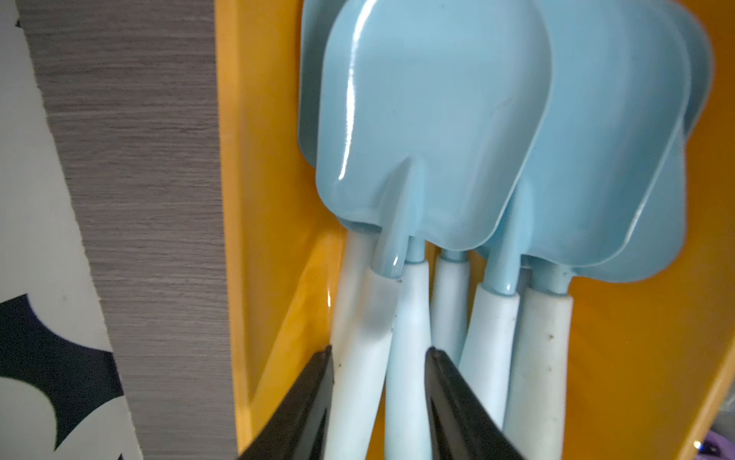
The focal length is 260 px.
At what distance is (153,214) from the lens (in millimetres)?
147

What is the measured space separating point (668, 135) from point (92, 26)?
0.810 ft

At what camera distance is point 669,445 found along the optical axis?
0.090 m

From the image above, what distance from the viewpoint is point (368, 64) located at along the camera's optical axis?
0.083 metres

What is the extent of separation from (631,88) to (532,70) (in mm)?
35

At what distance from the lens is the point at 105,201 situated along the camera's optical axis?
147 millimetres

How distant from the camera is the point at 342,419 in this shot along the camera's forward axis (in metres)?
0.106

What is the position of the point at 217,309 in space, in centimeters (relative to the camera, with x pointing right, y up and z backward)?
(-9.7, -5.1, -15.9)

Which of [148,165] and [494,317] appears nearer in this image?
[494,317]

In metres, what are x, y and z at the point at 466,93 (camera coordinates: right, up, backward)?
(0.030, 0.039, -0.084)

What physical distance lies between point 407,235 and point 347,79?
5.5 centimetres

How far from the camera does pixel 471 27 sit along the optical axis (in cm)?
7.9

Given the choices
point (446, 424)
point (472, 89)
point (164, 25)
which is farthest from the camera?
point (164, 25)

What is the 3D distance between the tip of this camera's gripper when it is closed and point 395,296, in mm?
25

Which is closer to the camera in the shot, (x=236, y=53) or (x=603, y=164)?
(x=236, y=53)

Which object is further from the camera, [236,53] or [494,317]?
[494,317]

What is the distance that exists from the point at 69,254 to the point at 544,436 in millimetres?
270

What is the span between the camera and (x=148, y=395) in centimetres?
17.6

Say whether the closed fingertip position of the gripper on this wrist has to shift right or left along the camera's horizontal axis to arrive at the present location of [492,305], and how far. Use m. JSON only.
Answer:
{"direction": "right", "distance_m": 0.046}

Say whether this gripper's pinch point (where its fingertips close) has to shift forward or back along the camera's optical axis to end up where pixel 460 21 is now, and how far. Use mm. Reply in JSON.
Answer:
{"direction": "back", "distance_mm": 17}

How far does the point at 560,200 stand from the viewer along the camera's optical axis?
9.5 cm

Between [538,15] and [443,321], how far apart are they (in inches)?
4.51

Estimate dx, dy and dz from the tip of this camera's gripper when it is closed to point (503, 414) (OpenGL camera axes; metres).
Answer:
(0.054, -0.025, -0.011)

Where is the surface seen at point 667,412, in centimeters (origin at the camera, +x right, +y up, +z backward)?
(10.4, -6.4, -9.1)

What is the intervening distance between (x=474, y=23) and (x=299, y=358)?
0.148 metres

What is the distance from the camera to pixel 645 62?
0.081 m

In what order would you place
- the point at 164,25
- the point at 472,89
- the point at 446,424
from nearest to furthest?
the point at 446,424
the point at 472,89
the point at 164,25
